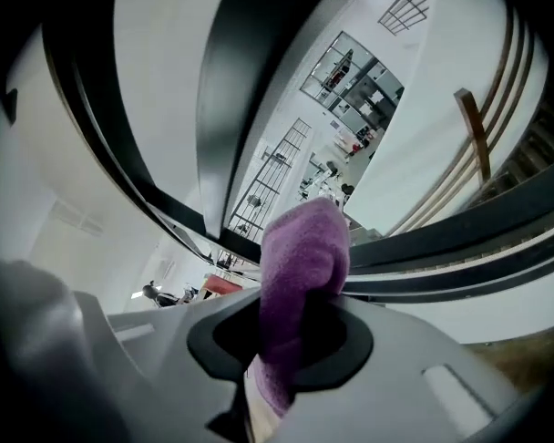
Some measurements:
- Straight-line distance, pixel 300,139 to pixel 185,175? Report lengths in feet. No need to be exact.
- 16 feet.
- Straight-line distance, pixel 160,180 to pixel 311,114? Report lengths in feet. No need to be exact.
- 23 feet.
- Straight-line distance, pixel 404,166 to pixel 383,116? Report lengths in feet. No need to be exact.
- 21 feet.
